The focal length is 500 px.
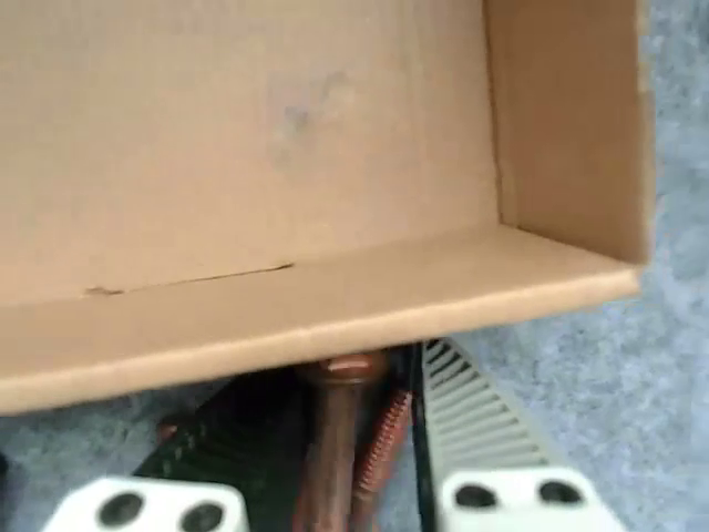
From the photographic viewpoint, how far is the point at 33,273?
0.358 ft

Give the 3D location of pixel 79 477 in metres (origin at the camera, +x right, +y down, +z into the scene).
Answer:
(-0.067, 0.051, 0.121)

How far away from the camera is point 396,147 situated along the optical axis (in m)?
0.112

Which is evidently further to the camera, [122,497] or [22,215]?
[22,215]

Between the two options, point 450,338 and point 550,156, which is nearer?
point 550,156

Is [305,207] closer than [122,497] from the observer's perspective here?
No

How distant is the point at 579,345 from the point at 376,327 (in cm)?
8.2

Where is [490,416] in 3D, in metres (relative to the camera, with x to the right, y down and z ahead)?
(0.025, 0.028, 0.094)

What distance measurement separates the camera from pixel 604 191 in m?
0.082

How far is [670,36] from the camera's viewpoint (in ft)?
0.378

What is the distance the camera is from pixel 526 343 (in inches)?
4.95

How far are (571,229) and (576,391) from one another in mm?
57

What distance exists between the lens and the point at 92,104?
0.105 m

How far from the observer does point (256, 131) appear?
0.109 meters

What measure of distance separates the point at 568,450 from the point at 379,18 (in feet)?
0.382

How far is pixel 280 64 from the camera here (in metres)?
0.107

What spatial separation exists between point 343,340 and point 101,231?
2.77 inches

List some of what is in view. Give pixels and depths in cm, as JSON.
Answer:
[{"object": "open cardboard box", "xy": [334, 305], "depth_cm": 7.6}]
